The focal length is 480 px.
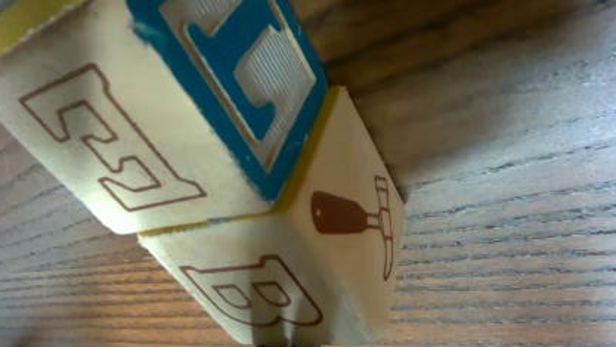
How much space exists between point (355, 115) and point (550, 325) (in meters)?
0.068

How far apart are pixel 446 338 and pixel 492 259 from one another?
1.34 inches

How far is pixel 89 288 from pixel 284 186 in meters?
0.127

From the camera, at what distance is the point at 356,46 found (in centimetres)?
7.6

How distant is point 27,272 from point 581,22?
178 millimetres

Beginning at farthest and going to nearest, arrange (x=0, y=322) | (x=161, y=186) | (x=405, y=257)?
(x=0, y=322), (x=405, y=257), (x=161, y=186)

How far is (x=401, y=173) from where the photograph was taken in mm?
90

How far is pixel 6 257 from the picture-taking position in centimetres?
16.2

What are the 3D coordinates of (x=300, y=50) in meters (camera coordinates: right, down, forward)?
(-0.001, -0.018, 0.072)

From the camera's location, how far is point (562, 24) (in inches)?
2.58

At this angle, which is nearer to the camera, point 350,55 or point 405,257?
point 350,55

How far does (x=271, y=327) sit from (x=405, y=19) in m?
0.053

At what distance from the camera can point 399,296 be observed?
0.379 feet

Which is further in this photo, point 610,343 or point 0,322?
point 0,322

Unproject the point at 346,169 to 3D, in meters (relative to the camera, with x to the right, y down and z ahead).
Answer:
(0.006, -0.001, 0.076)

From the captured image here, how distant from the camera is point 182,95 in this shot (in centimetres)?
5.0

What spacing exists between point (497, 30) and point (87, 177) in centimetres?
5.9

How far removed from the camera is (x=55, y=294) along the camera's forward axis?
172 millimetres

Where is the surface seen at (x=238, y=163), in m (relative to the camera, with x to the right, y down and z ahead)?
(-0.008, -0.001, 0.056)

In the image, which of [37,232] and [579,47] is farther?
[37,232]

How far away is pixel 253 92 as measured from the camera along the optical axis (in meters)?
0.060

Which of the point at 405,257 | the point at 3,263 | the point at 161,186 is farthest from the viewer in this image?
the point at 3,263

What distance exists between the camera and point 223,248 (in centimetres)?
6.8
